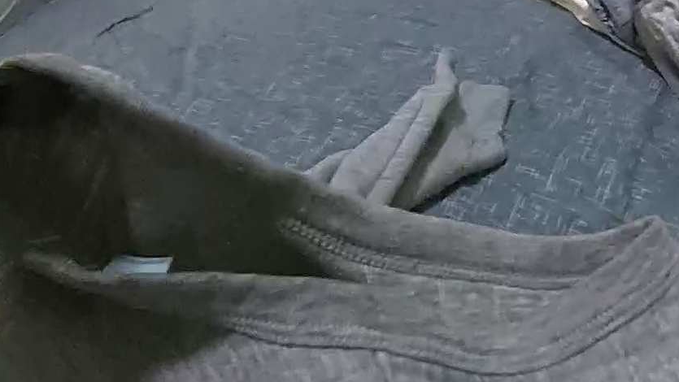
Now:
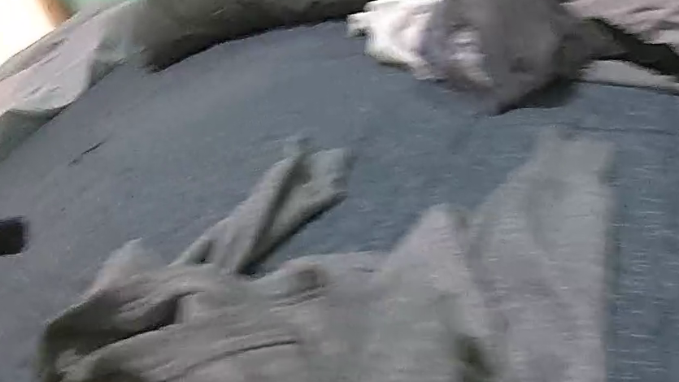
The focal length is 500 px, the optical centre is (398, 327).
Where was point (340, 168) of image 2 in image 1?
[503, 116]
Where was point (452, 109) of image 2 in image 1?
[632, 76]
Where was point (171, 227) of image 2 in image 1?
[238, 142]
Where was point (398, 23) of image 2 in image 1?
out of view
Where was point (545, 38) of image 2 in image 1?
out of view
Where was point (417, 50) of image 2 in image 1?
out of view
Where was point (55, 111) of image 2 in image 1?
out of view
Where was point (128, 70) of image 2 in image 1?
out of view
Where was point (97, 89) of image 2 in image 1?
out of view
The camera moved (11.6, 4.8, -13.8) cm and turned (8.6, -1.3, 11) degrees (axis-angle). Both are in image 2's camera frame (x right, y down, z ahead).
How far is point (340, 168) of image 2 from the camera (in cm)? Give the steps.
Same point in image 1: (503, 116)
Lens distortion: too large to triangulate
Estimated depth: about 48.8 cm
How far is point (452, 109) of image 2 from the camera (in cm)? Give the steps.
Same point in image 1: (632, 76)
Lens distortion: too large to triangulate
Estimated depth: about 54.1 cm
